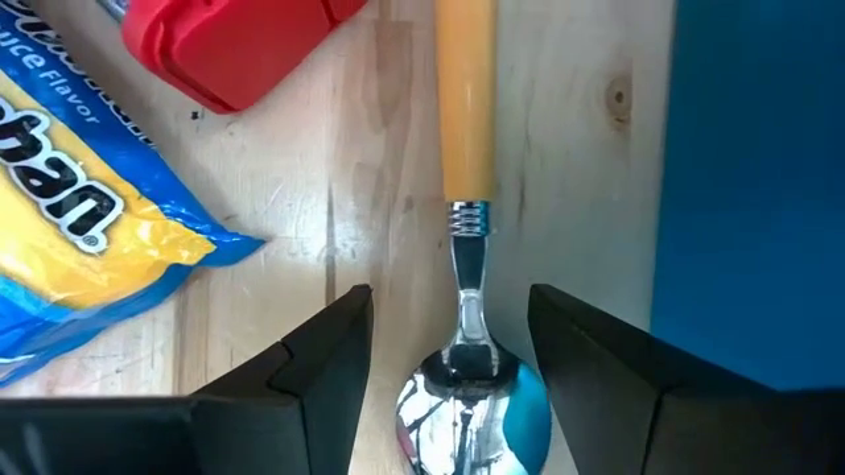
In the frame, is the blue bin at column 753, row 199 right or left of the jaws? right
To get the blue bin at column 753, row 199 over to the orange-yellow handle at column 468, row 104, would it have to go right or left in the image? left
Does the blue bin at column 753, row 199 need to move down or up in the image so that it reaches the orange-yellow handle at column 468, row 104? up
